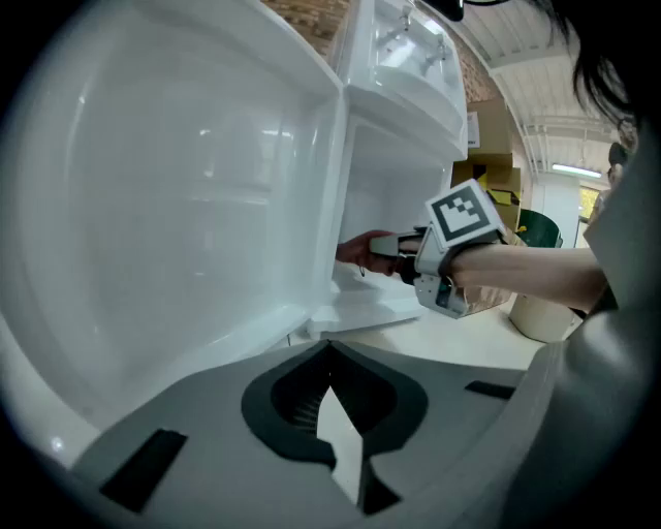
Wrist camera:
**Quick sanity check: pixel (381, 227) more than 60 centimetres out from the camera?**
no

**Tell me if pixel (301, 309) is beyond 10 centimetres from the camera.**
yes

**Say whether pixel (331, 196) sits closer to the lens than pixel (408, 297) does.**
yes

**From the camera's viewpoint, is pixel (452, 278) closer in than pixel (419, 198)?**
yes

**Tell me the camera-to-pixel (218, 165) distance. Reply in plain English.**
14.0 centimetres or so.

